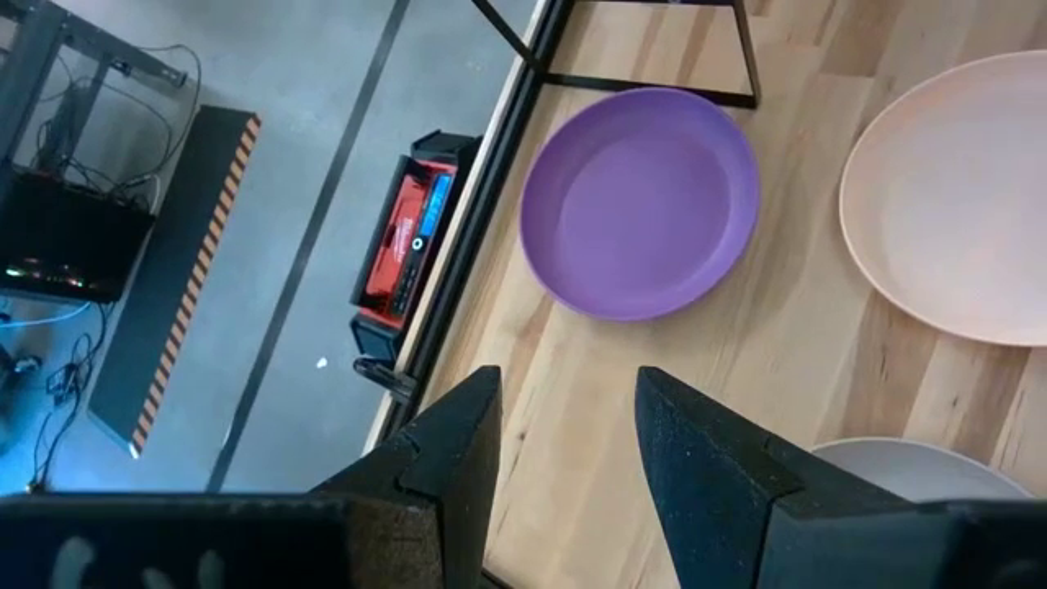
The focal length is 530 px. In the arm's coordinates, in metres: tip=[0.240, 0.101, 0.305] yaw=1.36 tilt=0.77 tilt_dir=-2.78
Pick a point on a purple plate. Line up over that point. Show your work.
Purple plate: pixel (642, 190)
Going straight down, the gripper lands at: (749, 429)
Error right in the picture ≈ -0.063 m
Error up in the picture ≈ 0.198 m
Picture right, in the arm's axes = (cos(yaw), sin(yaw)) = (cos(1.36), sin(1.36)) = (0.209, 0.978)
Picture up, in the arm's axes = (-sin(yaw), cos(yaw)) = (-0.978, 0.209)
Move = error right · picture right + error up · picture up = -0.063 · (0.209, 0.978) + 0.198 · (-0.978, 0.209) = (-0.207, -0.020) m
New position = tip + move = (0.240, 0.101) + (-0.207, -0.020) = (0.033, 0.081) m
Length of the move = √((-0.207)² + (-0.020)²) = 0.208 m
Lined up already (within 0.02 m)? 0.208 ≥ 0.02, so no
